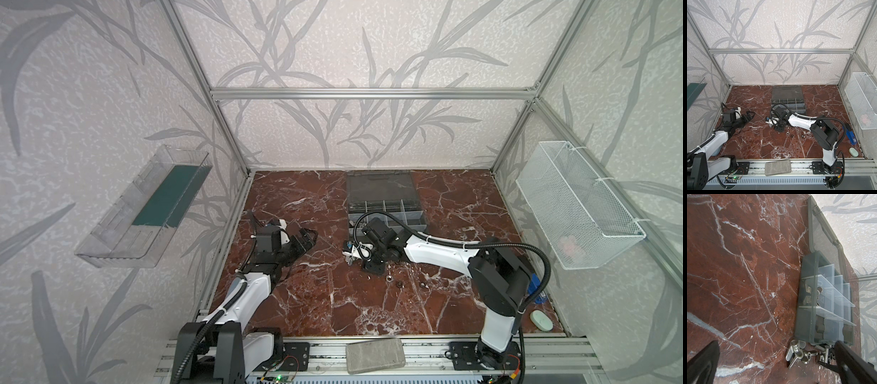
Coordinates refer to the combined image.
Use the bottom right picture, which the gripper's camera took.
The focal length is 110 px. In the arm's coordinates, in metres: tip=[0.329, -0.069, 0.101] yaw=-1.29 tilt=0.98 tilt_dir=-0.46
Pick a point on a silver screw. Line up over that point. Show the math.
Silver screw: pixel (826, 353)
Spot straight below the gripper: (729, 332)
Gap right in the image ~ 0.273 m
Gap up in the image ~ -0.089 m
Image right, in the arm's axes = (cos(yaw), sin(yaw)) = (cos(-1.29), sin(-1.29)) = (0.277, -0.961)
Image up, in the arm's axes = (-sin(yaw), cos(yaw)) = (0.961, 0.277)
Move = gap right * image right + gap up * image up = 0.273 * (0.277, -0.961) + (-0.089) * (0.961, 0.277) = (-0.010, -0.287) m
Target = tip + move = (0.329, -0.069) + (-0.010, -0.287) = (0.319, -0.356) m
Length of the move = sqrt((-0.010)**2 + (-0.287)**2) = 0.287 m
Lined up already (within 0.02 m)? 0.287 >= 0.02, so no
